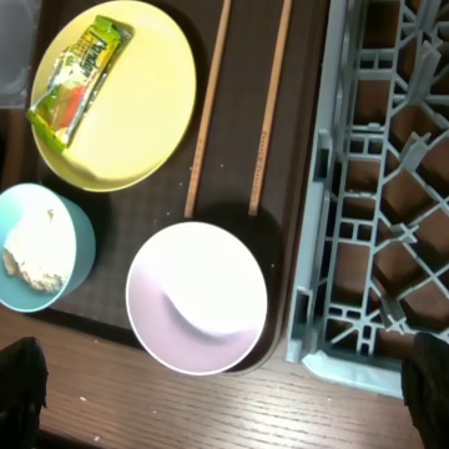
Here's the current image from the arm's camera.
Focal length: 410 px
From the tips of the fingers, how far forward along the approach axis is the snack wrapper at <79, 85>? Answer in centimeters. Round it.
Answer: Counting only the direction the gripper points, the snack wrapper at <79, 85> is ahead of the jaw tips by 35 cm.
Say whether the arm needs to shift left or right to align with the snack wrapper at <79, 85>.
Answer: For alignment with the snack wrapper at <79, 85>, the direction of travel is left.
